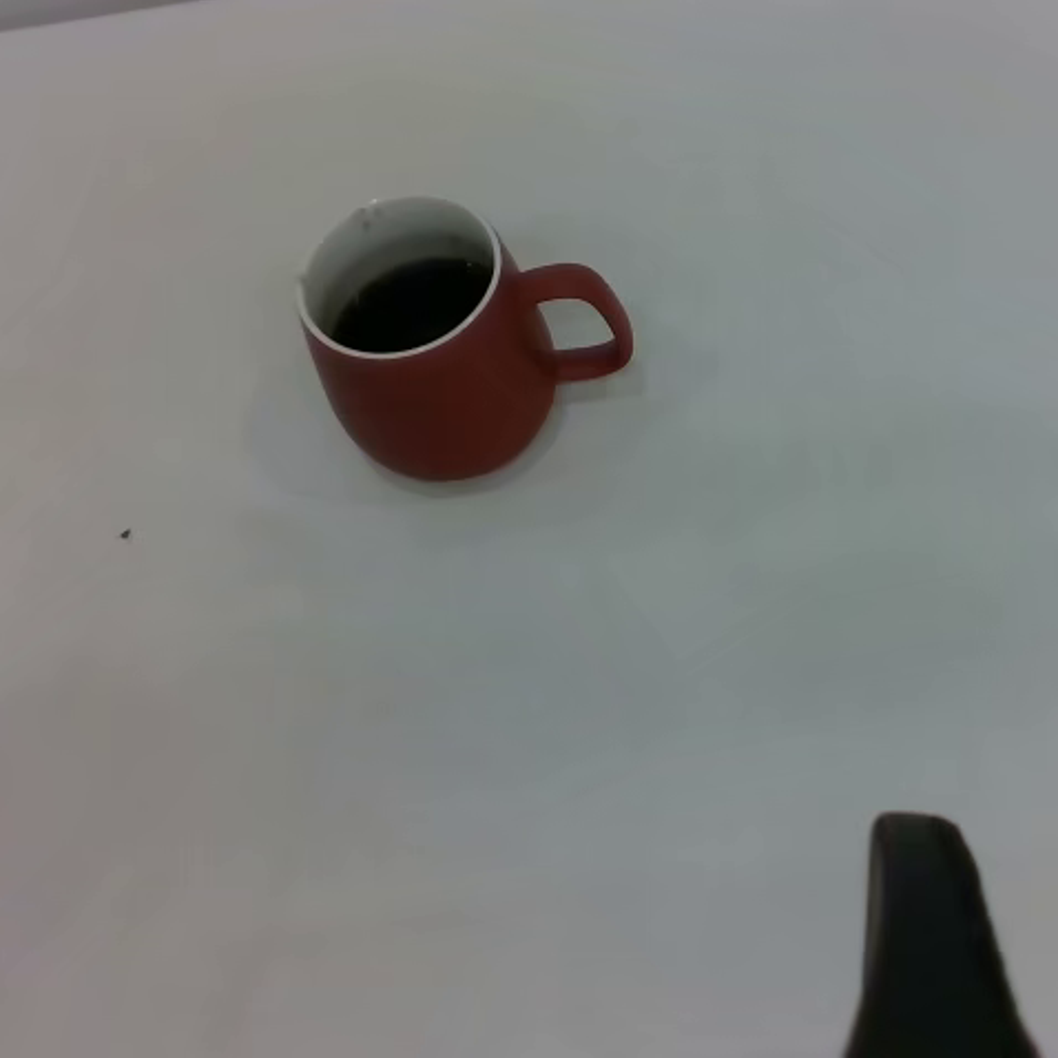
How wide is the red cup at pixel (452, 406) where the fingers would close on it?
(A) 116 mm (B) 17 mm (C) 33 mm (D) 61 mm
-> (A)
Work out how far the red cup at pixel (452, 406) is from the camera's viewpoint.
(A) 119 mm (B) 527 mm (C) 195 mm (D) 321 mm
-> (B)
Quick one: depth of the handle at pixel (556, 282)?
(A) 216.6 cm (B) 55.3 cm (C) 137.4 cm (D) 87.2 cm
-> (B)
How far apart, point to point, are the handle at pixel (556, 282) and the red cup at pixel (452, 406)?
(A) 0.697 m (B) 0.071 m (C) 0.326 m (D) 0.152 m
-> (B)
